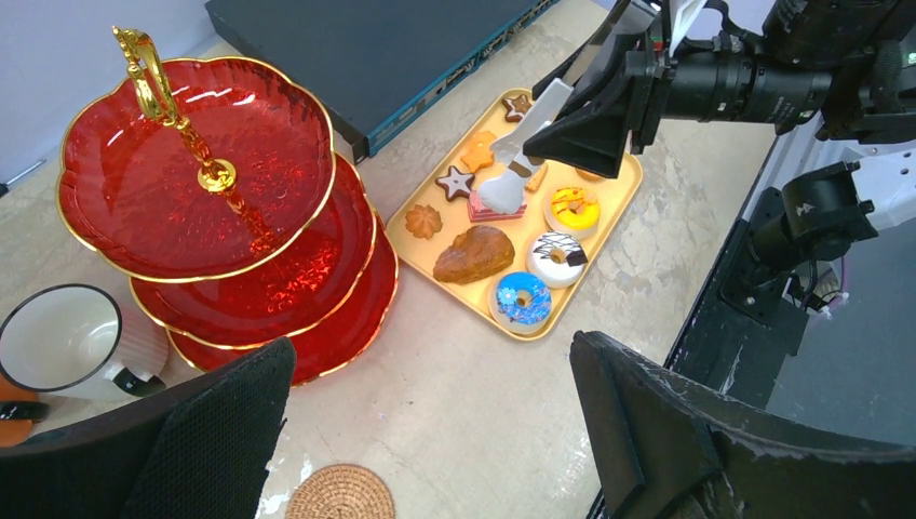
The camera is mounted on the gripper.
1. Roughly where is the glazed donut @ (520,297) relative to the camera, in cm? Use x right, y down, z forward for the axes and give x, y, z.
(6.1, 3.7, 51.7)
2. Give the vector from the gripper fingertips to the brown pastry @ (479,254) in cm, in the camera frame with x right, y down, z forward.
(2.4, -3.6, 37.5)
